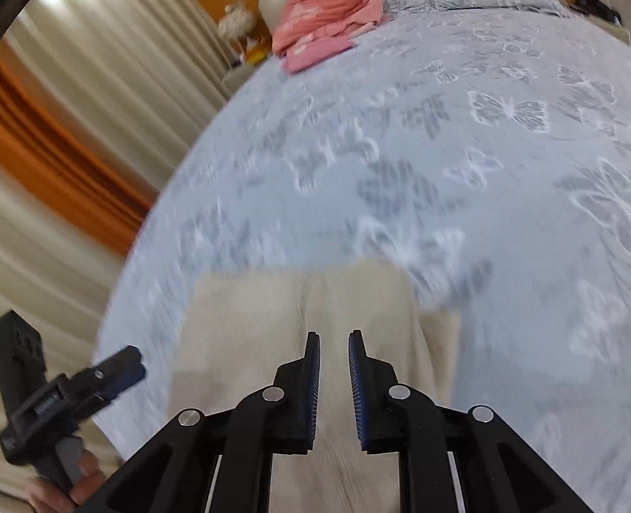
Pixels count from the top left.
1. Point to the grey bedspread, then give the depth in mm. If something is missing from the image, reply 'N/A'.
(506, 176), 237 millimetres
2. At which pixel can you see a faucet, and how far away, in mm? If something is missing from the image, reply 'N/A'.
N/A
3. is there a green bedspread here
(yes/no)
No.
